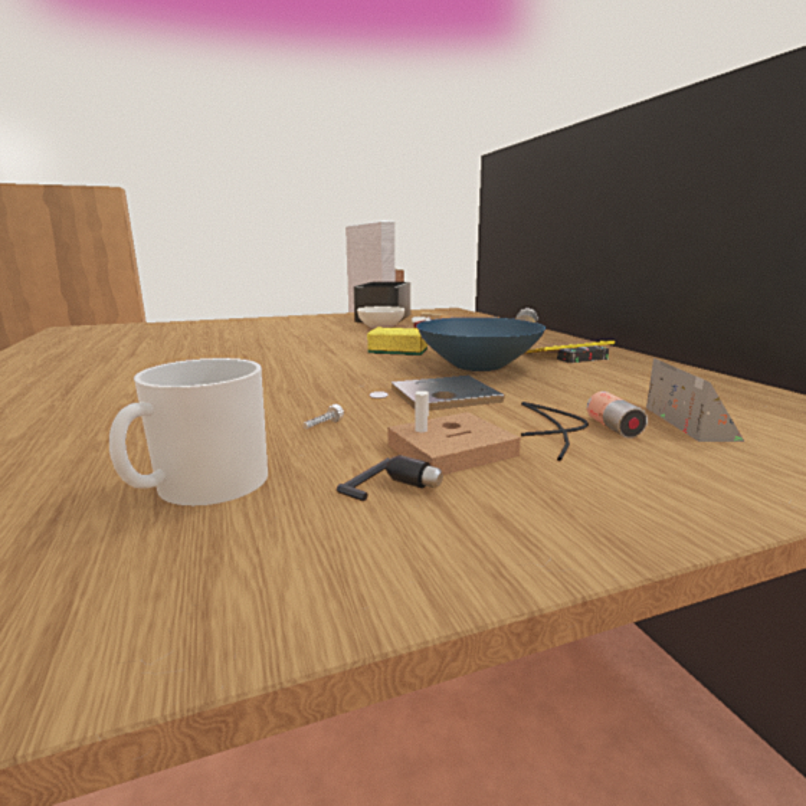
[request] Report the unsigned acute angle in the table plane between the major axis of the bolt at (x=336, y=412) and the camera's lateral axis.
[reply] Approximately 56°
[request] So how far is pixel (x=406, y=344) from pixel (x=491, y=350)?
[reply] Approximately 21.3 centimetres
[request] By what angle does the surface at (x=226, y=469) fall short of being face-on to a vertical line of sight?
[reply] Approximately 88°
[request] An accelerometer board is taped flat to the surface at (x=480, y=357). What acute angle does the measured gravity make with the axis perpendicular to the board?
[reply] Approximately 43°
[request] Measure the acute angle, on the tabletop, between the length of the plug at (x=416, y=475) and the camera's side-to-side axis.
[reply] Approximately 32°
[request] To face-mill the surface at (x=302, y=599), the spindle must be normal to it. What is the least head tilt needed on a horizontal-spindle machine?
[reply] Approximately 90°
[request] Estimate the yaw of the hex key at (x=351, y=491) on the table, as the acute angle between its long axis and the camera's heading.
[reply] Approximately 34°
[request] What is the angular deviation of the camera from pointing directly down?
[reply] Approximately 72°
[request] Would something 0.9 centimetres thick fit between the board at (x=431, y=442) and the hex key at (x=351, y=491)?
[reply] Yes
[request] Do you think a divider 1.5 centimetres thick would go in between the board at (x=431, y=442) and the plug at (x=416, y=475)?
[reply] No
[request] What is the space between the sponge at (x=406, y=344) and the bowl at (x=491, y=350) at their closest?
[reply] Approximately 2.9 centimetres
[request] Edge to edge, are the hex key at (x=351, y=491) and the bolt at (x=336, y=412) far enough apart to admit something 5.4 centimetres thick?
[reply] Yes
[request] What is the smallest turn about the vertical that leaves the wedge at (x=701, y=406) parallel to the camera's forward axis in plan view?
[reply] Approximately 1°
